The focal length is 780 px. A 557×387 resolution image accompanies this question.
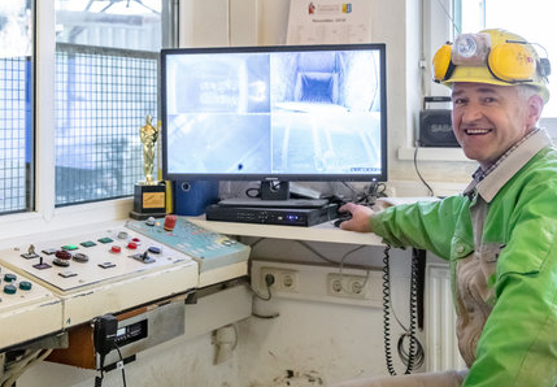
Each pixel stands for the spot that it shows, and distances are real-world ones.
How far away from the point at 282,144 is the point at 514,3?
3.23 feet

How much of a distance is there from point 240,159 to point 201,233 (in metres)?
0.27

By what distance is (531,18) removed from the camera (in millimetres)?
2715

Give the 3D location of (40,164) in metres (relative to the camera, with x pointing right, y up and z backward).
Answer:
(-0.70, 0.09, -2.25)

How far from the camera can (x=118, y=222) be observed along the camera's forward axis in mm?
2455

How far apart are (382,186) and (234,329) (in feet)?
2.42

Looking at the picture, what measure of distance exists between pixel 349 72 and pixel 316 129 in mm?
204

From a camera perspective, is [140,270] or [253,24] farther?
[253,24]

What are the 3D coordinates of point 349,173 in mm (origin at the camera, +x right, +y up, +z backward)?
(220, 63, -2438)

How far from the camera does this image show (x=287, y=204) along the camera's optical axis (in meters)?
2.42

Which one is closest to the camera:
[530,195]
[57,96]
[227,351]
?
[530,195]

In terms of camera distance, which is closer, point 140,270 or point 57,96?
point 140,270

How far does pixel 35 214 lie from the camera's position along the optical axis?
7.38 ft

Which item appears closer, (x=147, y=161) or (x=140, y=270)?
(x=140, y=270)

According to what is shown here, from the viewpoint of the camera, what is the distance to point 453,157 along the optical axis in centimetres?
260

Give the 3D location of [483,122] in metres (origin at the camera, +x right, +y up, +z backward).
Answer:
(0.46, 0.16, -1.81)

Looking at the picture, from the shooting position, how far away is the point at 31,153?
7.37 feet

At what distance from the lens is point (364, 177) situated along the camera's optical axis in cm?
243

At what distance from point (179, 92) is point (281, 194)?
1.50 feet

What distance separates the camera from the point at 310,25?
2775mm

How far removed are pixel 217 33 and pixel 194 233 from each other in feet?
2.92

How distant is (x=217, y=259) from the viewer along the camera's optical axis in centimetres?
225

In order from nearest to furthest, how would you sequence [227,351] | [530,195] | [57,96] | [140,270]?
[530,195]
[140,270]
[57,96]
[227,351]
